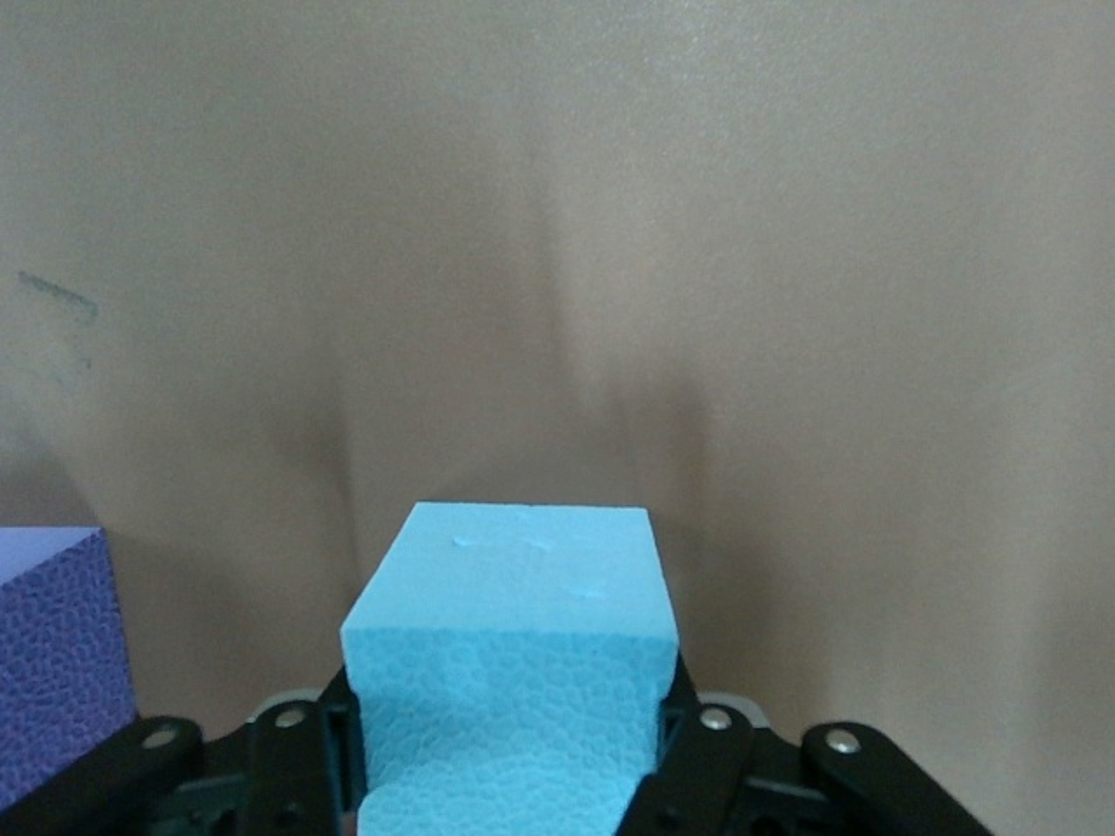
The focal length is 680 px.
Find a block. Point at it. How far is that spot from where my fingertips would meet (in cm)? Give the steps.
Where the fingertips would meet: pixel (520, 680), depth ≈ 16.4 cm
Block: pixel (509, 640), depth ≈ 11.6 cm
Ahead = object depth − fingertip depth = 11.6 − 16.4 = -4.8 cm
Right of the fingertips ≈ 0.1 cm
Down from the fingertips ≈ -2.5 cm
Straight-line distance = √(ahead² + right² + down²) = √((-4.8)² + 0.1² + (-2.5)²) = 5.4 cm
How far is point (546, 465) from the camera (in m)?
0.172
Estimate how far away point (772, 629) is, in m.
0.181
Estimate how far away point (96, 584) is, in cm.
17.6
